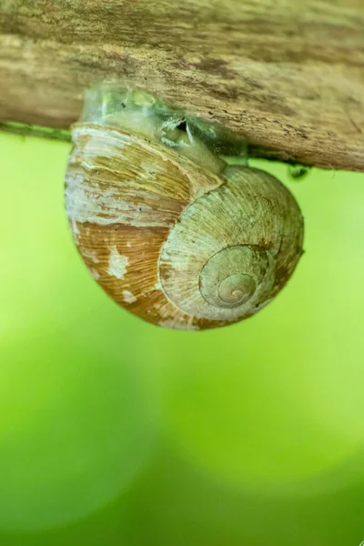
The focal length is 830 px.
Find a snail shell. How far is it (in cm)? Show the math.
Position in the image: (176, 214)
Edges: (80, 121), (266, 303)
Span in the image = sqrt((266 - 80)**2 + (303 - 121)**2) = 260 px
Physical span ~ 3.6 cm
Distance = focal length * physical span / span in the image = 830 * 3.6 / 260 = 11.5 cm
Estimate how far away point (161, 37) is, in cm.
10.7
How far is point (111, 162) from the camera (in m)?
0.113
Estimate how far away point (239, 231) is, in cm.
11.2
